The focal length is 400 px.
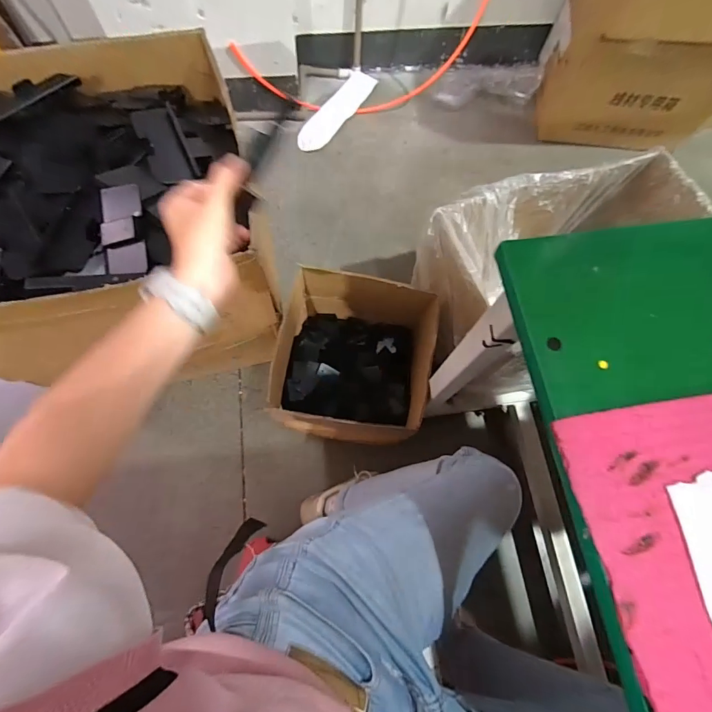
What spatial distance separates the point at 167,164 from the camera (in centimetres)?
72.2

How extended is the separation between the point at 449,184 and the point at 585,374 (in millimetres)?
1287

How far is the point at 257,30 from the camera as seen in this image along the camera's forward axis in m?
1.194

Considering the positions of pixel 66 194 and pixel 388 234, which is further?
pixel 388 234

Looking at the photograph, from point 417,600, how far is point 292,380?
601 mm

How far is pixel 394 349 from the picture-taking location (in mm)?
1114

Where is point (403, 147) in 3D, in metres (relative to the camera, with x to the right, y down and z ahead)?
(0.164, -0.726, 1.406)

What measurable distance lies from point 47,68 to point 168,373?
83.7 cm

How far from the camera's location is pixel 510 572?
998 millimetres

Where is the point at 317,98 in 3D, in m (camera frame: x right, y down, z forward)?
(-0.134, -0.888, 1.393)

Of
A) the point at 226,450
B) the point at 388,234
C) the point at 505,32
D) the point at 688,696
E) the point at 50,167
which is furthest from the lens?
the point at 505,32

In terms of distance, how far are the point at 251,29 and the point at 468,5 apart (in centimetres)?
69.8

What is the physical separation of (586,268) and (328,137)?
1.237 m

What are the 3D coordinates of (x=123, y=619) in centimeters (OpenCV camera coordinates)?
(-11.1, 12.6, 19.3)

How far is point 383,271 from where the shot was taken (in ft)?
4.114

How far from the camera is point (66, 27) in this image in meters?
1.208

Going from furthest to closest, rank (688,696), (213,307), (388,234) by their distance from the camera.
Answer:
(388,234) > (213,307) > (688,696)

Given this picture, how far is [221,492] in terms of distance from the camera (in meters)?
1.008

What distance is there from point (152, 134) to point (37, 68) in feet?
0.964

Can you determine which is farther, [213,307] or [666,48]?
[666,48]

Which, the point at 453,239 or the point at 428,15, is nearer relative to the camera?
the point at 453,239

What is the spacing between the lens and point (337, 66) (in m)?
1.422

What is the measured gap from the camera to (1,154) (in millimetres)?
741
